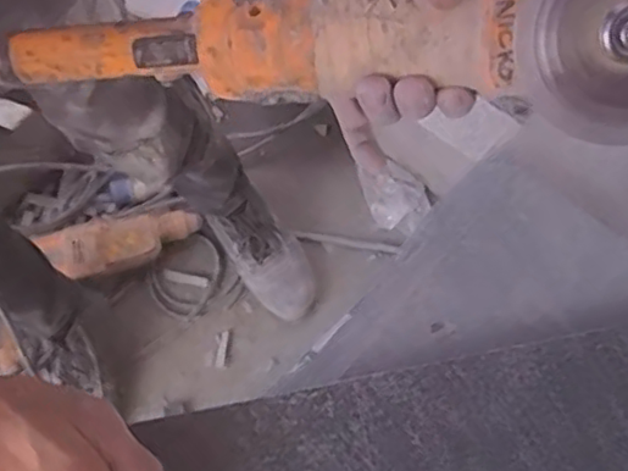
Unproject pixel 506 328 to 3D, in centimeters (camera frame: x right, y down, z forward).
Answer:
(12.2, 5.9, 44.8)

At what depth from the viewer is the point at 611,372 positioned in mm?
419

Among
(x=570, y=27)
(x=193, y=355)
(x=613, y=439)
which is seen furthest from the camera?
(x=193, y=355)

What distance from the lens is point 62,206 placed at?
134.2 cm

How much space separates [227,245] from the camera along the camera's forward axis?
4.062ft

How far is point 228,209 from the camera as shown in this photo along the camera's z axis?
3.764ft

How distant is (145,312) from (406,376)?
3.044 ft

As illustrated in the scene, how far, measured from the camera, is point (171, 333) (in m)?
1.271

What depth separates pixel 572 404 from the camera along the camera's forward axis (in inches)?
16.21

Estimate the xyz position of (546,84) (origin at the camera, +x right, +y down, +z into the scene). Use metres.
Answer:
(0.114, -0.074, 0.347)

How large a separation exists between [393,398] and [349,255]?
0.900m

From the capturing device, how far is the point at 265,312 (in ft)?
4.198

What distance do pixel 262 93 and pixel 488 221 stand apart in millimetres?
183

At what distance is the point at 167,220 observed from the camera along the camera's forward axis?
4.305 ft

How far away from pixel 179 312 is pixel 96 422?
36.54 inches

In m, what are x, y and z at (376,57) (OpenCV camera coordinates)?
(0.032, -0.091, 0.366)

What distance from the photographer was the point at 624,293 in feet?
1.450

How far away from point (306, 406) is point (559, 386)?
149 mm

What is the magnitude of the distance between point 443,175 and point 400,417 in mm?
893

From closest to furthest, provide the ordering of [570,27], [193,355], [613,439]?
[570,27]
[613,439]
[193,355]

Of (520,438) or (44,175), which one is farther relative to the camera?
(44,175)

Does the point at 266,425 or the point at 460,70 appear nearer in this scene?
the point at 460,70

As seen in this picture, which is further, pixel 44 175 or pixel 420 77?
pixel 44 175
